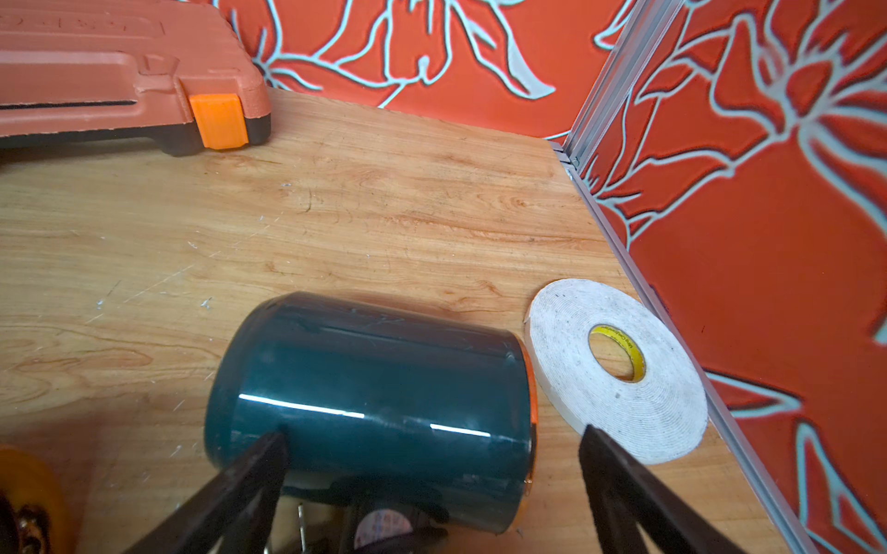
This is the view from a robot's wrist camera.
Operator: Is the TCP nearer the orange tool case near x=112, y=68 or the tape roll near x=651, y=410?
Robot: tape roll
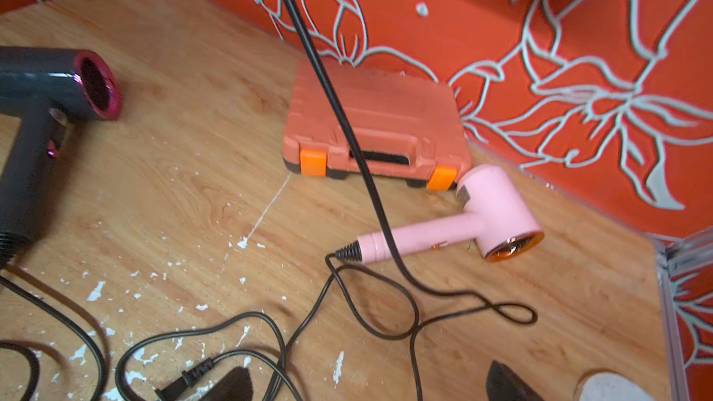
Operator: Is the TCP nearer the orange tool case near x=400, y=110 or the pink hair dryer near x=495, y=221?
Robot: pink hair dryer
